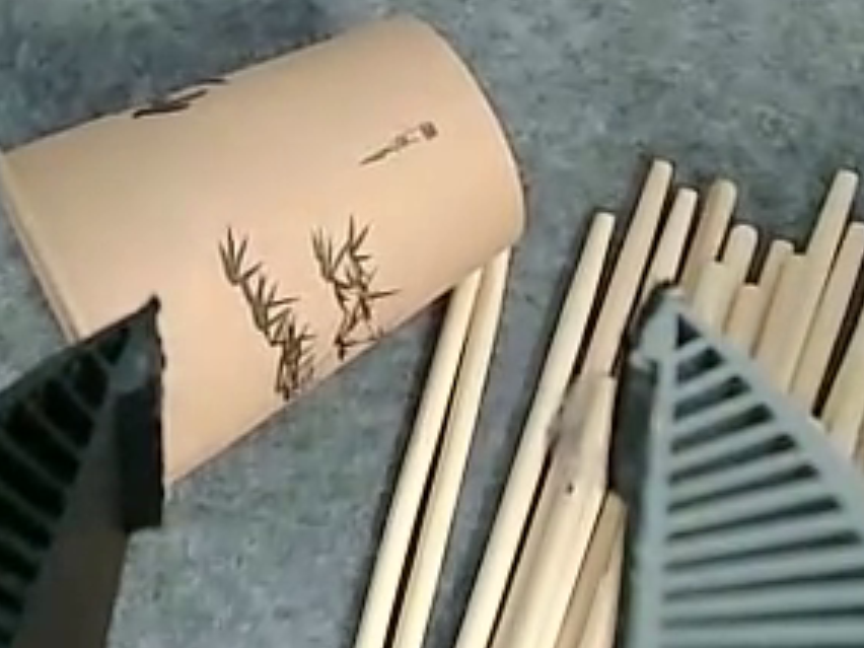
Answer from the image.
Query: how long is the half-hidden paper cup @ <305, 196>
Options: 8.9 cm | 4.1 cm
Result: 8.9 cm
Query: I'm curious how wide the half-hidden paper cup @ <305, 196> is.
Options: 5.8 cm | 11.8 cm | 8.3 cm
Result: 5.8 cm
